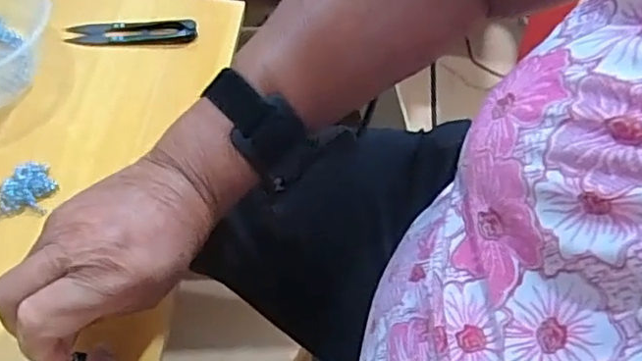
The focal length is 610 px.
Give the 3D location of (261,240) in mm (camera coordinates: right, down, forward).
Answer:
(-47, 47, 465)

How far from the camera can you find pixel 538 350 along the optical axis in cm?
22.7

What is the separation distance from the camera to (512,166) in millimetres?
240

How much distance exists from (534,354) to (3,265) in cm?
30.1

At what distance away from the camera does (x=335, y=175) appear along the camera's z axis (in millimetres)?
452

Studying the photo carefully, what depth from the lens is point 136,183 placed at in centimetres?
31.6

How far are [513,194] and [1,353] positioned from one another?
0.280 meters

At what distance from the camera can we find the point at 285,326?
47.1cm

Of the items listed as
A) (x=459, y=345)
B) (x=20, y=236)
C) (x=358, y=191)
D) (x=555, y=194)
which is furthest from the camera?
(x=358, y=191)

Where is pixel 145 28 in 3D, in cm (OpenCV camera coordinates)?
(-14.1, -12.0, 48.4)

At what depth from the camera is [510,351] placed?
23.1 centimetres

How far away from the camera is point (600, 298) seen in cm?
21.3

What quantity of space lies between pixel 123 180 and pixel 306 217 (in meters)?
0.176

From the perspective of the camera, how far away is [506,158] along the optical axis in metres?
0.244

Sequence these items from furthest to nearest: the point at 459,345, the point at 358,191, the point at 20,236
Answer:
the point at 358,191, the point at 20,236, the point at 459,345

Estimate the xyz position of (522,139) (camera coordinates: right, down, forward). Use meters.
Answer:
(0.071, -0.014, 0.239)

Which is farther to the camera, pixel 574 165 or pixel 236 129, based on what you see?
pixel 236 129

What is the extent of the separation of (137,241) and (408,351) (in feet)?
0.473

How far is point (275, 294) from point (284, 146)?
0.167 meters

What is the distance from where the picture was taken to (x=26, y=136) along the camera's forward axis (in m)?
0.420

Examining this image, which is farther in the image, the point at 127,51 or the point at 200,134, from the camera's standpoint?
the point at 127,51

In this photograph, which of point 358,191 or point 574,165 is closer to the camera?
point 574,165

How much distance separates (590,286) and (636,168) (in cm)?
4.3
